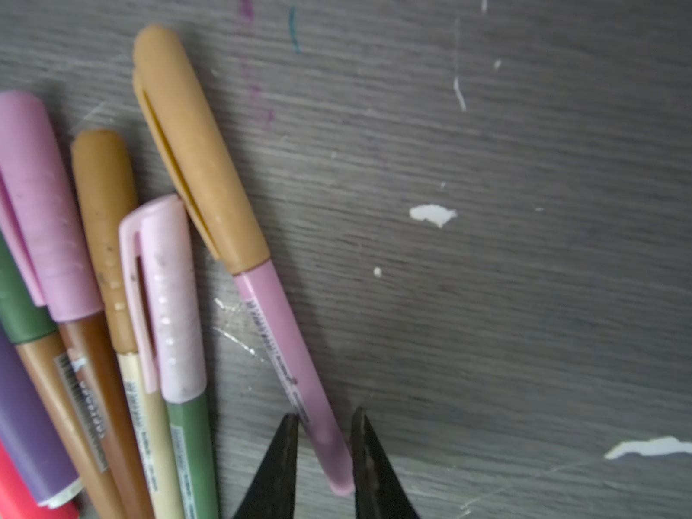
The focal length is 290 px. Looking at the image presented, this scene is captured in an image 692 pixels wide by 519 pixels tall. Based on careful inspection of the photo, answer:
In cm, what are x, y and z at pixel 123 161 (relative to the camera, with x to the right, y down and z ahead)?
(-6.1, -2.5, 7.6)

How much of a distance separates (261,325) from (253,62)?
68 millimetres

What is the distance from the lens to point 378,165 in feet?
0.275

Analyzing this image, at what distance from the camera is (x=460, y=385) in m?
0.100

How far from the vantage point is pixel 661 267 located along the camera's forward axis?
0.092 m

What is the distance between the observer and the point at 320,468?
0.107 meters

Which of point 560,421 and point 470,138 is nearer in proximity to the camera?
point 470,138

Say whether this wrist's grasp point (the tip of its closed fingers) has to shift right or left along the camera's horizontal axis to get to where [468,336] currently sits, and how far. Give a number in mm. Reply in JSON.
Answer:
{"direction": "right", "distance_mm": 46}

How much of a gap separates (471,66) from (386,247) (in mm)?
50

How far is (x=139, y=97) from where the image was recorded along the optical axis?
0.072 m

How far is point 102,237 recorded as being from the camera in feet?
0.248

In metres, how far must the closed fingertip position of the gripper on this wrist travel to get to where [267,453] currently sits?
0.027

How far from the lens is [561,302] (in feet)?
0.307

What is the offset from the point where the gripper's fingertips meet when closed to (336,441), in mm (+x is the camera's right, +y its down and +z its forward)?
(4, 5, 2)

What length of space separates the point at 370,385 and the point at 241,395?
0.045m

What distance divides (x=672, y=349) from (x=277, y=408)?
12.9 cm

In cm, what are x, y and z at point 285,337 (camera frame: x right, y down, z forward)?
(-1.8, 2.2, 8.4)

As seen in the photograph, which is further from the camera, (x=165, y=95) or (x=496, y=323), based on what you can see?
(x=496, y=323)

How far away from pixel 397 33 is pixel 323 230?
0.052m

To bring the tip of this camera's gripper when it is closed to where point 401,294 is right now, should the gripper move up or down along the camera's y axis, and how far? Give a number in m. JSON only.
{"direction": "up", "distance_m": 0.041}

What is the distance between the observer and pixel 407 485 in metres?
0.064

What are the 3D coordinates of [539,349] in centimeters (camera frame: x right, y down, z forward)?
(6.2, 2.7, 9.7)

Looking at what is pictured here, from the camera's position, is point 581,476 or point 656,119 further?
point 581,476

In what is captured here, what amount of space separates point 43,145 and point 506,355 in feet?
0.484

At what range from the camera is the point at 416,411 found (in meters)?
0.102
